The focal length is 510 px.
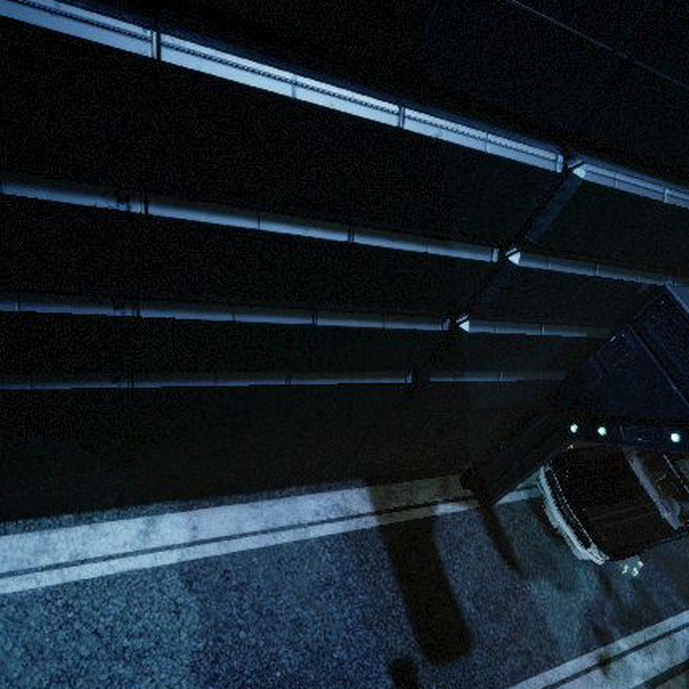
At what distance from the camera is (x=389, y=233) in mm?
4343

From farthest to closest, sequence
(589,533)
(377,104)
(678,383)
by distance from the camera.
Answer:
(589,533)
(678,383)
(377,104)

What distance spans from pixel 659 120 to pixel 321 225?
9.96 ft

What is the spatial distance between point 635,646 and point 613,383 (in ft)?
17.3

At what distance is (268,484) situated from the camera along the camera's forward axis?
301 inches

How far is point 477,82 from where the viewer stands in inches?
146

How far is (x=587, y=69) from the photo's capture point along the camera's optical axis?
12.7 ft

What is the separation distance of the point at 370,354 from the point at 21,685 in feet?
16.9

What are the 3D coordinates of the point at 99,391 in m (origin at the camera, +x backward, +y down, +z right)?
(-4.70, 0.45, -2.17)

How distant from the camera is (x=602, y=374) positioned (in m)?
6.68

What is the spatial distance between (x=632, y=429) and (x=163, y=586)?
21.2 ft

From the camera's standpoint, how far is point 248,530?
7.29m

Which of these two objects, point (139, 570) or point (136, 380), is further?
point (139, 570)

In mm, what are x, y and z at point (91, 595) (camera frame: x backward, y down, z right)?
(-6111, 3070, -3055)

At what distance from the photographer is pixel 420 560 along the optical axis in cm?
786

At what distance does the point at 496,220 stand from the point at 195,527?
18.5 ft

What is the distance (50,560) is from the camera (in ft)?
20.5

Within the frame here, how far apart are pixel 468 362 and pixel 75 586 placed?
18.0ft

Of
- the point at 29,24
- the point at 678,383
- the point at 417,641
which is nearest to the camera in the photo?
the point at 29,24

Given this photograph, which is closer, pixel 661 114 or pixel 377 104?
pixel 377 104

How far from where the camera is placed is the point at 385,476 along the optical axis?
877cm

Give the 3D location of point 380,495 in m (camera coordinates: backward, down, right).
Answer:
(-8.47, 2.60, 0.62)

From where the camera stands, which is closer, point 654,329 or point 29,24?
point 29,24
